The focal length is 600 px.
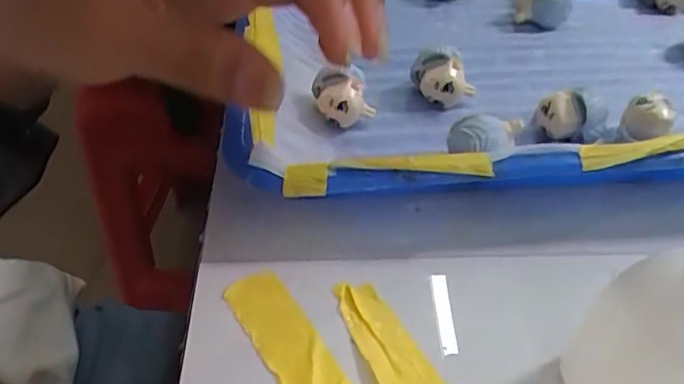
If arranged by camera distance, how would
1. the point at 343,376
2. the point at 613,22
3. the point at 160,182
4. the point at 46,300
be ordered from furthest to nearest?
the point at 160,182
the point at 46,300
the point at 613,22
the point at 343,376

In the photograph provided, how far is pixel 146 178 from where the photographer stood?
76.8 cm

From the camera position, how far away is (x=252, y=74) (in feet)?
0.538

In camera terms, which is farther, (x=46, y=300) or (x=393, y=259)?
(x=46, y=300)

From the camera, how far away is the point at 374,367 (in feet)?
0.628

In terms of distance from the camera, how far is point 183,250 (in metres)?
0.819

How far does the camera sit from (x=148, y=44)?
0.571ft

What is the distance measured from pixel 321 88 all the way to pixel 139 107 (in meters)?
0.509

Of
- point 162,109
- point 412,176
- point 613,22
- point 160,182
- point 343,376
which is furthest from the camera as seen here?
point 160,182

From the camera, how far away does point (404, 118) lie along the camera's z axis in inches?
10.82

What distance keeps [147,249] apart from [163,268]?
0.115 ft

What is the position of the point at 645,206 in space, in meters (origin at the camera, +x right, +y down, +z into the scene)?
(0.117, 0.005, 0.230)

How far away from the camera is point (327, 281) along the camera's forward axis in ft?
0.706

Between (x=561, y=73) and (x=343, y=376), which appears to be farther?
(x=561, y=73)

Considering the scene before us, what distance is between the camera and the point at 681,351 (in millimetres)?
146

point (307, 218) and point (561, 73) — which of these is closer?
point (307, 218)

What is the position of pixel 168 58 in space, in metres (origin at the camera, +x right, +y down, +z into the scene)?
(-0.050, -0.038, 0.171)

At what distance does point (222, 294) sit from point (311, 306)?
1.28 inches

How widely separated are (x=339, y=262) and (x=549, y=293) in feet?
0.270

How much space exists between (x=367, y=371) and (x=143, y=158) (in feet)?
2.059

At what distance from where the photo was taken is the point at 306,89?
0.901 ft

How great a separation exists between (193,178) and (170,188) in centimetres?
5.8

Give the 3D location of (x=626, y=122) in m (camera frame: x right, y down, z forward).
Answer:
(0.117, -0.028, 0.245)
